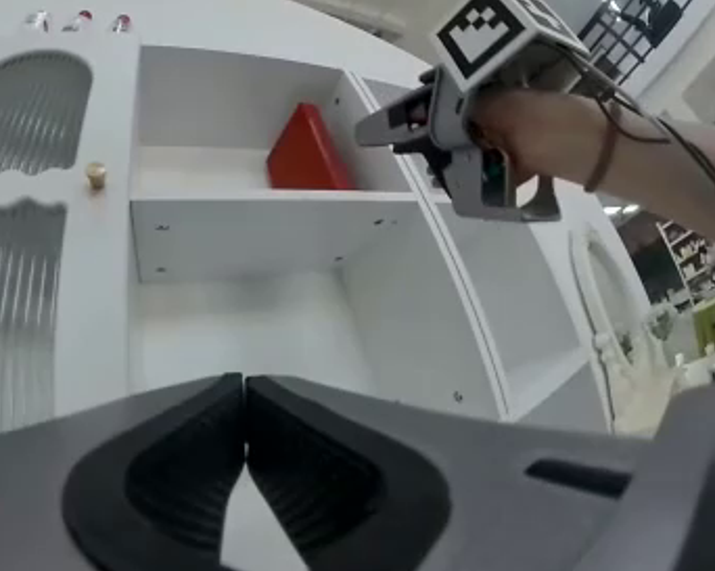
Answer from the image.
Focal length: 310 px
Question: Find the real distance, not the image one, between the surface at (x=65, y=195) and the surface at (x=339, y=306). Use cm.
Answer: Somewhere around 49.8 cm.

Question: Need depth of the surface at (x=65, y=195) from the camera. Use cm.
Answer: 19.7 cm or so.

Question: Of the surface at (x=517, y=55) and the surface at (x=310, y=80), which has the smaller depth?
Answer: The surface at (x=517, y=55).

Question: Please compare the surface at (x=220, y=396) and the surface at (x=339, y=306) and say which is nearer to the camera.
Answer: The surface at (x=220, y=396) is nearer the lens.

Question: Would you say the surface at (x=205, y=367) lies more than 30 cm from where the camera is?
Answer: Yes

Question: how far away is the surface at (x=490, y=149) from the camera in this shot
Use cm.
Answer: About 21.7 cm from the camera.

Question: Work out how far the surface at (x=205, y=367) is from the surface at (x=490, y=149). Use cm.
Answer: Estimated: 46.3 cm.

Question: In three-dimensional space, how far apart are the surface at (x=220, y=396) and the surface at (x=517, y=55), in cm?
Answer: They're about 23.2 cm apart.

